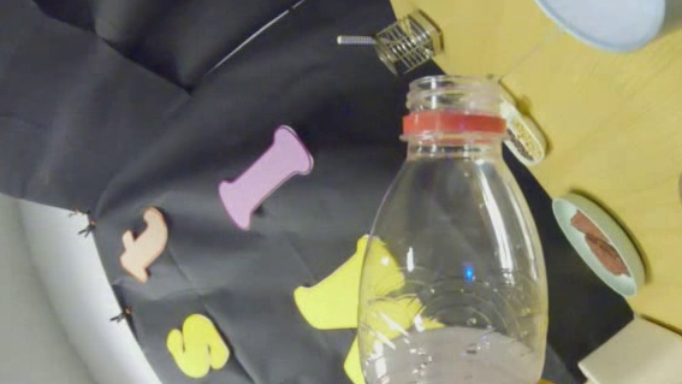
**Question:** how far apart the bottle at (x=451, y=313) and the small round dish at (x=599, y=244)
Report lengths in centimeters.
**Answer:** Approx. 50 cm.

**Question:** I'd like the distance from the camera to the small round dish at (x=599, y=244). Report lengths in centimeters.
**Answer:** Approx. 46 cm.

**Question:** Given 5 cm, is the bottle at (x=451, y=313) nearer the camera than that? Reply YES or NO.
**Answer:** NO.

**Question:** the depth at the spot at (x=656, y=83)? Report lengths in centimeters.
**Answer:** Approx. 20 cm.

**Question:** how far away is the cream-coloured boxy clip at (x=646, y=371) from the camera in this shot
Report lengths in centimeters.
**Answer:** Approx. 37 cm.

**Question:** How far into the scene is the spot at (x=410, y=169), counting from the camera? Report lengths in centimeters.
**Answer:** Approx. 11 cm.

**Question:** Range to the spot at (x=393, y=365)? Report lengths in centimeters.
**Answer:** Approx. 10 cm.

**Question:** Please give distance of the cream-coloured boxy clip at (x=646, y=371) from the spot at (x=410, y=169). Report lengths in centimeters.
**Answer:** Approx. 57 cm.

